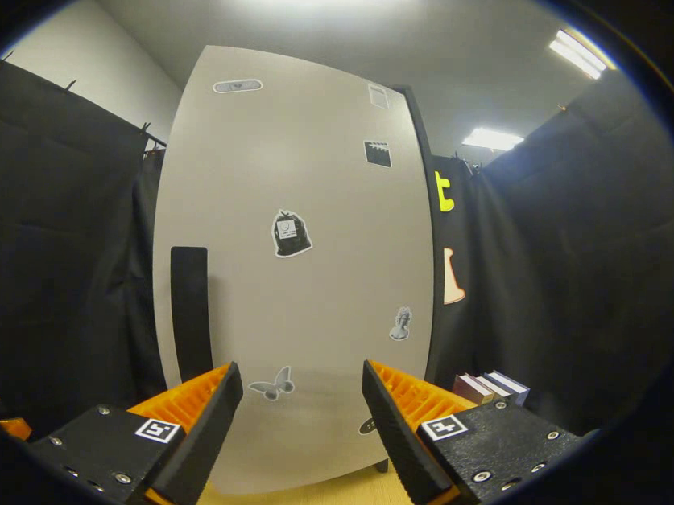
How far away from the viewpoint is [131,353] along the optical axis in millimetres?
776

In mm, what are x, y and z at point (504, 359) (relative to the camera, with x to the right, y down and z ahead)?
(743, 510, 851)

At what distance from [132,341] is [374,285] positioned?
3.621 ft

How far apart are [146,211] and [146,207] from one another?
27 millimetres

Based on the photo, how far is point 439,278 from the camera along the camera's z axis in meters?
0.372

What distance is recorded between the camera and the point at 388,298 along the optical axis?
332mm

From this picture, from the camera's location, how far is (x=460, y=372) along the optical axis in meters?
0.997

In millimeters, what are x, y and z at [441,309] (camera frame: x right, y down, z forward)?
(165, 99, 371)

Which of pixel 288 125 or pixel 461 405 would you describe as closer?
pixel 461 405

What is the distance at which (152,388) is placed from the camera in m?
0.779

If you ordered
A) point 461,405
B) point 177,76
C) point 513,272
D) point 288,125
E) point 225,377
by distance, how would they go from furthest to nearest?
point 177,76 > point 513,272 > point 288,125 > point 225,377 > point 461,405

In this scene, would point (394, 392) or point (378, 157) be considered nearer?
point (394, 392)

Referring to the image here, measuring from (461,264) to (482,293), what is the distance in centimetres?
19.0

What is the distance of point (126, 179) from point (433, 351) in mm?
1507

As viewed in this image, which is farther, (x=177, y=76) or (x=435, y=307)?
(x=177, y=76)

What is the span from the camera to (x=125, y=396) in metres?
0.698

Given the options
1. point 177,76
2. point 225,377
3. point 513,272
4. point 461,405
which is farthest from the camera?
point 177,76

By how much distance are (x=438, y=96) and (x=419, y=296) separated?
277.5cm

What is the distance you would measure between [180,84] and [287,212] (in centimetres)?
268.8

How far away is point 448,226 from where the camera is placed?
4.113ft

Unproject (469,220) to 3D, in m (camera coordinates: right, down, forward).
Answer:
(0.730, -0.191, 1.266)

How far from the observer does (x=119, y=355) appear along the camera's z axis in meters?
0.741

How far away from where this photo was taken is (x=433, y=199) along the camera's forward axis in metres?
0.381
